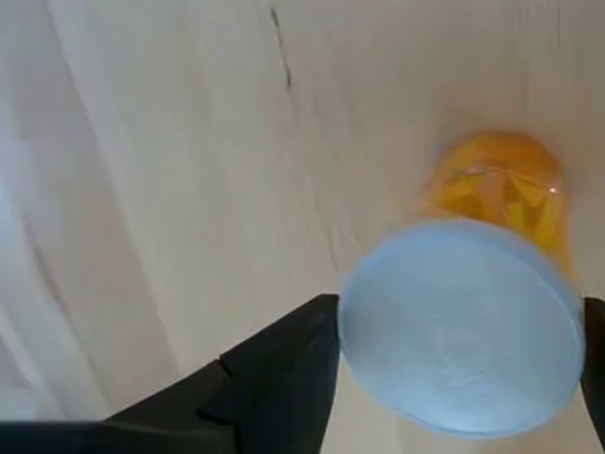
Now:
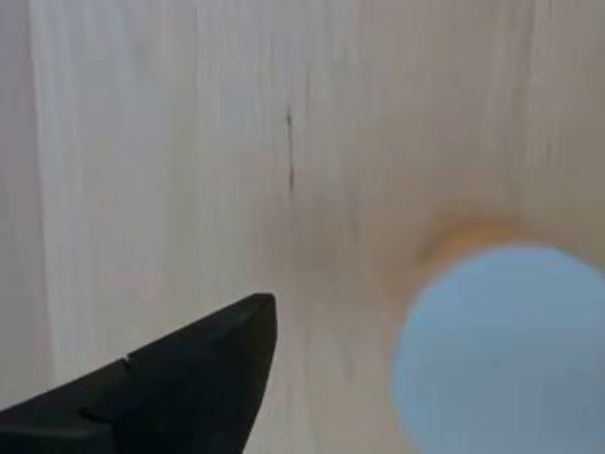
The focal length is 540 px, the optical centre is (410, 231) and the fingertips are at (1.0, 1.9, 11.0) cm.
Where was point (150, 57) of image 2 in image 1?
out of view
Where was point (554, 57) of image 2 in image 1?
out of view
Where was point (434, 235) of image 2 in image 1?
[440, 144]
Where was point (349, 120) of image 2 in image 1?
[335, 18]
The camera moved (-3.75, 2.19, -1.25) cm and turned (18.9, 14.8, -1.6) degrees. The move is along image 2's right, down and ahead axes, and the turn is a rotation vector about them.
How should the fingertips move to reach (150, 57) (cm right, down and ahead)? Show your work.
Same point in image 1: out of view, so can't triangulate
Depth by eye ≈ 15.0 cm
Right of the camera = (x − centre x) × depth / focal length = (150 − 410) × 15.0 / 540 = -7.2 cm
Down from the camera = (y − centre y) × depth / focal length = (57 − 231) × 15.0 / 540 = -4.8 cm
Offset = (right, down, depth) − fingertips = (-7.2, -4.8, 15.0) − (1.0, 1.9, 11.0) = (-8.2, -6.7, 4.0) cm
If I closed now, would that point be between the fingertips? no
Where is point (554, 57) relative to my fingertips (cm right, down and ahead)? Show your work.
Same point in image 1: out of view, so can't triangulate
Depth by eye ≈ 14.7 cm
Right of the camera = (x − centre x) × depth / focal length = (554 − 410) × 14.7 / 540 = 3.9 cm
Down from the camera = (y − centre y) × depth / focal length = (57 − 231) × 14.7 / 540 = -4.7 cm
Offset = (right, down, depth) − fingertips = (3.9, -4.7, 14.7) − (1.0, 1.9, 11.0) = (2.9, -6.6, 3.7) cm
If I closed now, would that point be between the fingertips? no
